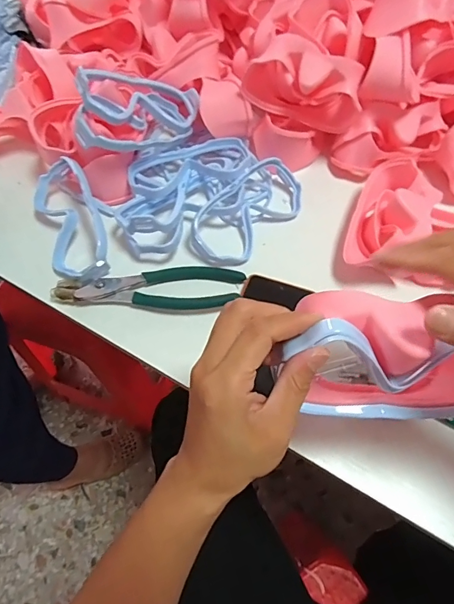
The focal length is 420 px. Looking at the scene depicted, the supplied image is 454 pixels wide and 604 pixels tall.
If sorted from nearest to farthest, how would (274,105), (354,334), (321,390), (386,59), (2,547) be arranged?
(354,334), (321,390), (386,59), (274,105), (2,547)

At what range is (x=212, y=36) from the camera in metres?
0.534

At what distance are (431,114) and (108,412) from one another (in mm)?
1035

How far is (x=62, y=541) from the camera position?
1.049 meters

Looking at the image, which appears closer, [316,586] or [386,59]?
[386,59]

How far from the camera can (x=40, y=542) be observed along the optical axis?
1.049 m

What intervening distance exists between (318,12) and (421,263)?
42.0cm

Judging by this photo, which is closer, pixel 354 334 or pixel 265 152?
pixel 354 334

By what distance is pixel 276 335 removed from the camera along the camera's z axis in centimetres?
23.7

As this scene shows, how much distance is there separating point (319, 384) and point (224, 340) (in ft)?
0.317

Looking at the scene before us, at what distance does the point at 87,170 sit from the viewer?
0.490 m

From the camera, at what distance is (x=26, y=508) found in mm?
1076

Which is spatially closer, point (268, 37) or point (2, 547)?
point (268, 37)

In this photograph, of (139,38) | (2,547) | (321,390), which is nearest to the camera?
(321,390)

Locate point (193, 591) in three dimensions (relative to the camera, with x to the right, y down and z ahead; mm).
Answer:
(-41, 347, 509)

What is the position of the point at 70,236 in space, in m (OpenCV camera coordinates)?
(-0.183, -0.077, 0.484)

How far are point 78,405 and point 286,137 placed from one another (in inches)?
37.12

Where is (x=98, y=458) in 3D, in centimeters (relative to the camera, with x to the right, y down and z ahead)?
(-32.4, 39.4, 105.9)

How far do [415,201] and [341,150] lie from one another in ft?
0.471

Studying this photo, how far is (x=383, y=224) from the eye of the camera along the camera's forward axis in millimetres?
445

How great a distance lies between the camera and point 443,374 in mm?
306

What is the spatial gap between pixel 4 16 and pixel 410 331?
0.866 meters

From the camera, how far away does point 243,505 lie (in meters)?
0.586
